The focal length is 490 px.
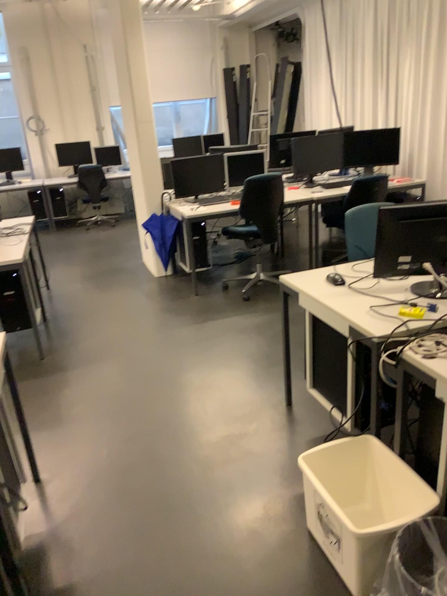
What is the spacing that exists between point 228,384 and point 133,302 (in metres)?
1.68

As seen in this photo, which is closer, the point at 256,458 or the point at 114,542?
the point at 114,542

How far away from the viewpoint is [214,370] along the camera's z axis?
10.1ft

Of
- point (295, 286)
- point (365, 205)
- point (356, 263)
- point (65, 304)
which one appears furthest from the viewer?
point (65, 304)

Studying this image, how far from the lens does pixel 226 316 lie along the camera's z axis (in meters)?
3.86

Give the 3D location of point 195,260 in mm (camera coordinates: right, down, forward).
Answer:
(-247, -282, 4531)

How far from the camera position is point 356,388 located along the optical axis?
6.70 ft

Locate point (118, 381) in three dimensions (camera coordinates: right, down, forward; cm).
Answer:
(-64, 56, 303)

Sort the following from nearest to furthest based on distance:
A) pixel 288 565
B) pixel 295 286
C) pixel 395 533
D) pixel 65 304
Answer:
pixel 395 533
pixel 288 565
pixel 295 286
pixel 65 304

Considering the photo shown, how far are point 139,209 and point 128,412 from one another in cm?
271

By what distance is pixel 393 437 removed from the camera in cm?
205

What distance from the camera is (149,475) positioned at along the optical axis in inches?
87.2

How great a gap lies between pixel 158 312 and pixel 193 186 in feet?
4.68

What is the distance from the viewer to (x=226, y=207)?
441 cm

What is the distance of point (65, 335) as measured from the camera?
12.3ft

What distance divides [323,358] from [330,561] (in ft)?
2.80

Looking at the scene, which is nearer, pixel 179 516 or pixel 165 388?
pixel 179 516

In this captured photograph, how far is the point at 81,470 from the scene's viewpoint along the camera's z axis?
89.9 inches

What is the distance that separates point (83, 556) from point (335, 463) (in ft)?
3.27

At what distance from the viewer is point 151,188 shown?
492cm

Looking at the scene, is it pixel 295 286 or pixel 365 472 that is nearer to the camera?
pixel 365 472

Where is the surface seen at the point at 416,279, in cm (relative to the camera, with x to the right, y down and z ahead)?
(81, -5, 206)

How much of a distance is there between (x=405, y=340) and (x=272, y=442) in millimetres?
948
